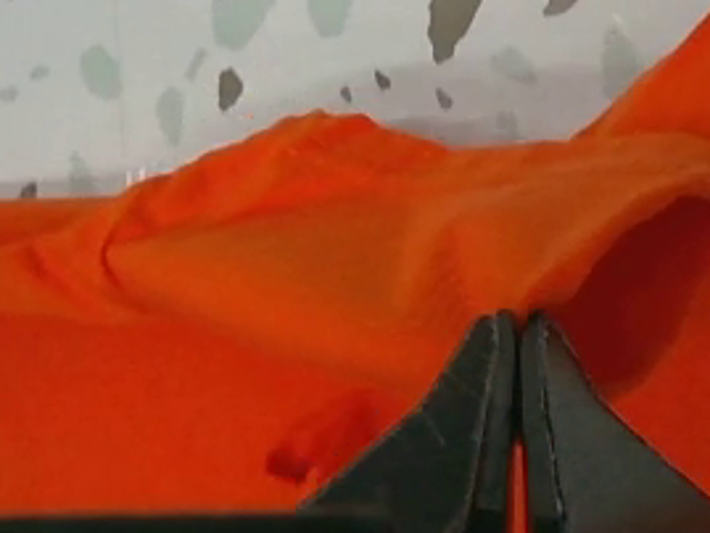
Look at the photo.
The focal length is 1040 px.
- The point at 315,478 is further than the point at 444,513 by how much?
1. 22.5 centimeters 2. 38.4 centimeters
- 1
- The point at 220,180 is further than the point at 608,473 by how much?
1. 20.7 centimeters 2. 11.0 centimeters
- 1
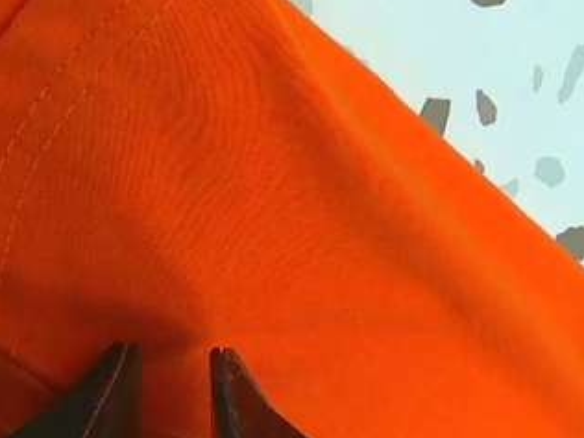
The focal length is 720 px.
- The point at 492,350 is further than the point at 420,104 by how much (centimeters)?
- 2.8 centimeters
